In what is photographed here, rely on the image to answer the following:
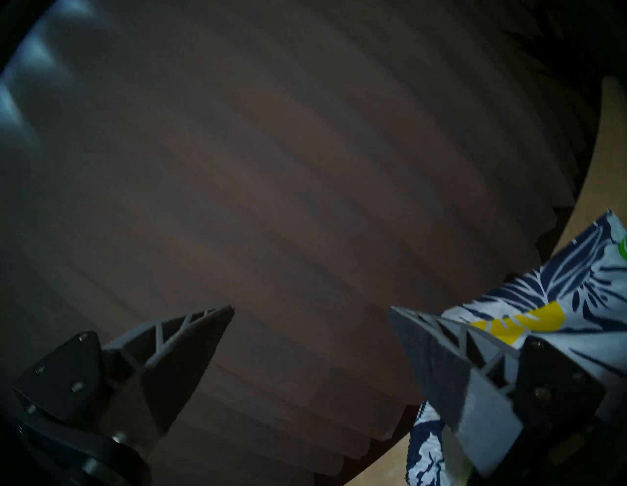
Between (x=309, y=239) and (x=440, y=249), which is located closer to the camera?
(x=309, y=239)

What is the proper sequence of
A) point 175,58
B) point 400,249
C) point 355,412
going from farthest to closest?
point 355,412
point 400,249
point 175,58

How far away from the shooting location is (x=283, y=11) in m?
0.568

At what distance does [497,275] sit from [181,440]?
4.723ft

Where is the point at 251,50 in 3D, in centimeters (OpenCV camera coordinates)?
(-15.9, -51.9, 58.5)

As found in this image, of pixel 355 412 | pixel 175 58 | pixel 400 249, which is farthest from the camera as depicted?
pixel 355 412

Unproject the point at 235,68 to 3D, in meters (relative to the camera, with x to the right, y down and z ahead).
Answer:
(-0.203, -0.468, 0.591)

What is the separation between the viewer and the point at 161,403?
2.37 inches

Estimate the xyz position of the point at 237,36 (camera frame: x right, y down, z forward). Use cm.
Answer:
(-20.0, -56.0, 57.0)

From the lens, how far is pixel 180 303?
0.704 meters

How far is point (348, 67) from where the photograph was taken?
0.631 metres

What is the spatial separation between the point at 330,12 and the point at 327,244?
69.3 cm

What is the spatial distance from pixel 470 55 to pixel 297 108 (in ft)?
2.083

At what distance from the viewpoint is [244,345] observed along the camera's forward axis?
30.12 inches

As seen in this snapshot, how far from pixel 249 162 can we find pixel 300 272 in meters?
0.362

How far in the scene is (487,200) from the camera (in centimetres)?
79.5

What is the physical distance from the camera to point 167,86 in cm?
57.5

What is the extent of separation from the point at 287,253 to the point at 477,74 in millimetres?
887

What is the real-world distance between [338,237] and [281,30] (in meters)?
0.622

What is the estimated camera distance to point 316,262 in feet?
2.465

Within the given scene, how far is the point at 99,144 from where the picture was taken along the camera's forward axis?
1.886 feet

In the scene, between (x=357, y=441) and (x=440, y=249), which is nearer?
(x=440, y=249)

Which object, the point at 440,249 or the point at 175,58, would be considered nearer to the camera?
the point at 175,58
